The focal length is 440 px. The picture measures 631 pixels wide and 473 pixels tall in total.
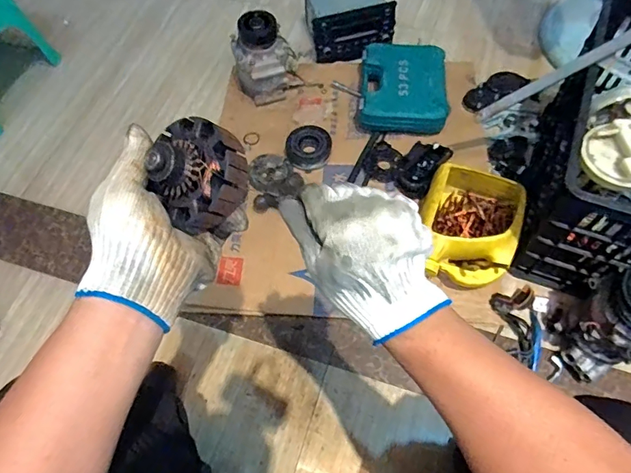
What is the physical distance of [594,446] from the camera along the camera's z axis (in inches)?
10.29

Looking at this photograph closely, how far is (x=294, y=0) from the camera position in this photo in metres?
1.41

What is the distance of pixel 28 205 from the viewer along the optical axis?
3.386 feet

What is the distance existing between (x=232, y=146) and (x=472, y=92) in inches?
37.43

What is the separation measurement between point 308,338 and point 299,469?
0.23 meters

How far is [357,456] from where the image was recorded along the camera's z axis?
2.432ft

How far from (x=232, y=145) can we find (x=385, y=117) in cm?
77.6

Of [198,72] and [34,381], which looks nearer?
[34,381]

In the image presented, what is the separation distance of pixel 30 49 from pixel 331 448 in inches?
53.36

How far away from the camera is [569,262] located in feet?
2.66

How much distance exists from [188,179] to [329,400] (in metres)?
0.59

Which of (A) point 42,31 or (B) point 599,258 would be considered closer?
(B) point 599,258

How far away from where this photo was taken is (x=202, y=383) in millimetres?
807

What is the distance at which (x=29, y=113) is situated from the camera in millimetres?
1197

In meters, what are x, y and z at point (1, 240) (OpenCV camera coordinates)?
(-0.697, 0.009, 0.978)

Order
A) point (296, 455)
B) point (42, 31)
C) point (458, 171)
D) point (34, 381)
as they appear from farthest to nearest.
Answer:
point (42, 31)
point (458, 171)
point (296, 455)
point (34, 381)

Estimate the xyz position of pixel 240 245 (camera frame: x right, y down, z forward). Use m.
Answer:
(-0.158, 0.020, 0.936)

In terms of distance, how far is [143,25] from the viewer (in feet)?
4.54

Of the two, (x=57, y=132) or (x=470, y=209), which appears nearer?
(x=470, y=209)

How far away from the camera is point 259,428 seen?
30.25 inches

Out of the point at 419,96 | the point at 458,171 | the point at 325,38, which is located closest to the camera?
the point at 458,171

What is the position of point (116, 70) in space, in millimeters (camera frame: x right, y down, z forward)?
(-569, -474, 1282)

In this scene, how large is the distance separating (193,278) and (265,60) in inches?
34.67
